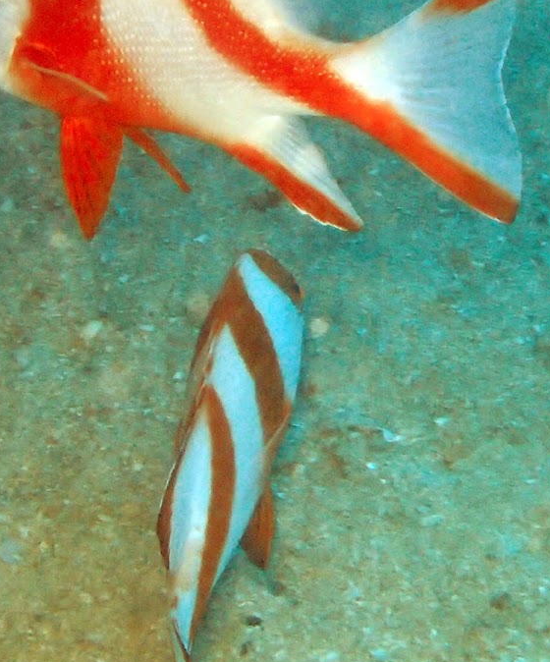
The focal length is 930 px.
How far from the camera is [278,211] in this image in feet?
11.7

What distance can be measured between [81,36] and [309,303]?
4.96ft

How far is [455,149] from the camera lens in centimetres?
193

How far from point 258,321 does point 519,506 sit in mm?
1060

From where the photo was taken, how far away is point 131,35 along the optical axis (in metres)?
2.01

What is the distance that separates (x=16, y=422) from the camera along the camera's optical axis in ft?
10.0

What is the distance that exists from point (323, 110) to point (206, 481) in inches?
33.4

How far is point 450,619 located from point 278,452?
0.69 meters

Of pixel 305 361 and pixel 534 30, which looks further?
pixel 534 30

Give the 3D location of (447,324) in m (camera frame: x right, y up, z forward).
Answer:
(0.59, 0.03, 3.28)

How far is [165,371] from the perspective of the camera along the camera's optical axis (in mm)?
3179

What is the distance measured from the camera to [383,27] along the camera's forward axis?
3944 millimetres

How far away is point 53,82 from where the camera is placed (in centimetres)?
205

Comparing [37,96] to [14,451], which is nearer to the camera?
[37,96]

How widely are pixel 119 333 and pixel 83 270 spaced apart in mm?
319

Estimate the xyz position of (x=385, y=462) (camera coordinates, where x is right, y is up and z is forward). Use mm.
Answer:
(337, -399, 2951)

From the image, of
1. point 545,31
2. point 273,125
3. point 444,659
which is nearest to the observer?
point 273,125

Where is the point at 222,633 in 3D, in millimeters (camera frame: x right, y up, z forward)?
(-143, -798, 2568)

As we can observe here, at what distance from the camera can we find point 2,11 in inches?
79.7

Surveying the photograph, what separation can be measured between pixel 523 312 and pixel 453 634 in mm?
1178

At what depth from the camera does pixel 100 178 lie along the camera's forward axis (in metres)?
2.23

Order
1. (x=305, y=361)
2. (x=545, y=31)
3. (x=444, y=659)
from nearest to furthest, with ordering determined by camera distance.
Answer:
(x=444, y=659)
(x=305, y=361)
(x=545, y=31)

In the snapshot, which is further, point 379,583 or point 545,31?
point 545,31
